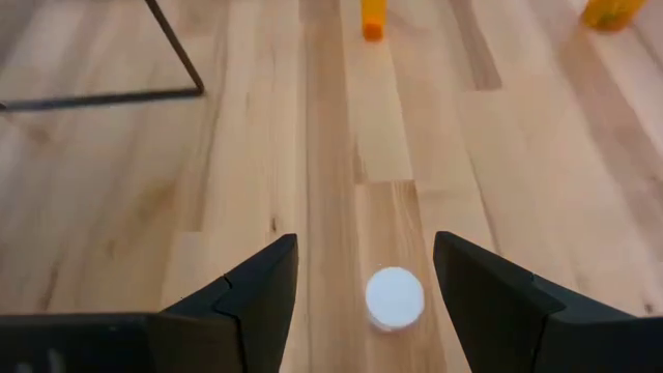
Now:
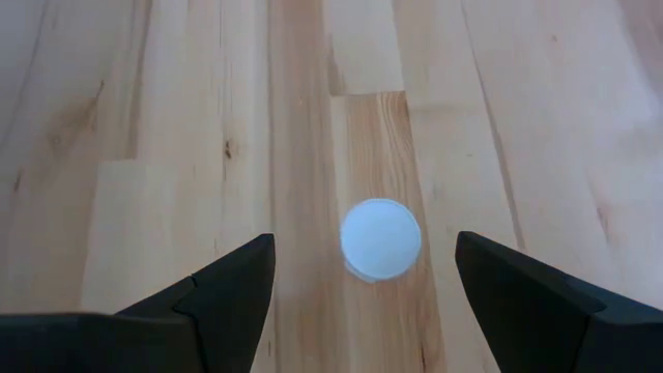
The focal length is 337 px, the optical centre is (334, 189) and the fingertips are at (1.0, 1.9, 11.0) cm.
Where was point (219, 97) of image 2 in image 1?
[267, 184]
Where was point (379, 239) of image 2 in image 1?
[393, 298]
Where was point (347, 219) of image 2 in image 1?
[368, 284]
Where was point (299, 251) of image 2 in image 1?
[330, 309]
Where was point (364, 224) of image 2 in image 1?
[382, 286]
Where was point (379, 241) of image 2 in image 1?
[393, 299]
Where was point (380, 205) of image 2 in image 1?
[394, 272]
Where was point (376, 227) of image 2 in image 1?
[390, 289]
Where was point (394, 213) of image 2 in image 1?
[405, 279]
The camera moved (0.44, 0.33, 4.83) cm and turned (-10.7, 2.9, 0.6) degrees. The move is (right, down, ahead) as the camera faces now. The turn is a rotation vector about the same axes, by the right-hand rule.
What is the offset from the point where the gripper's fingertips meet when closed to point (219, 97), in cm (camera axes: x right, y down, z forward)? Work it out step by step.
In image 1: (267, 184)
Lens distortion: small
Without the rotation = (267, 184) rotated by (10.7, -2.9, -0.6) degrees = (247, 121)
Parallax in x = 247 - 219 = 28 px
Pixels from centre = 247 - 334 = -87 px
Depth = (focal length × move right - pixels from centre × move ahead) / parallax = (337 × 0.44 - (-87) × 4.83) / 28 = (148.28 - (-420.21)) / 28 = 568.49 / 28 = 20.3 cm
Right of the camera = (x - centre x) × depth / focal length = (219 - 334) × 20.3 / 337 = -6.9 cm
Down from the camera = (y - centre y) × depth / focal length = (97 - 189) × 20.3 / 337 = -5.5 cm
Offset = (right, down, depth) - fingertips = (-6.9, -5.5, 20.3) - (1.0, 1.9, 11.0) = (-7.9, -7.4, 9.3) cm
Between the fingers? no
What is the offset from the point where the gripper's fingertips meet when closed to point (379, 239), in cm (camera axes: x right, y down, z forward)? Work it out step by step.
In image 1: (393, 298)
Lens distortion: small
Without the rotation = (393, 298) rotated by (10.7, -2.9, -0.6) degrees = (374, 231)
Parallax in y = 231 - 239 = -8 px, too small to triangulate
Depth by eye ≈ 10.7 cm
Right of the camera = (x - centre x) × depth / focal length = (379 - 334) × 10.7 / 337 = 1.4 cm
Down from the camera = (y - centre y) × depth / focal length = (239 - 189) × 10.7 / 337 = 1.6 cm
Offset = (right, down, depth) - fingertips = (1.4, 1.6, 10.7) - (1.0, 1.9, 11.0) = (0.4, -0.3, -0.3) cm
Between the fingers? yes
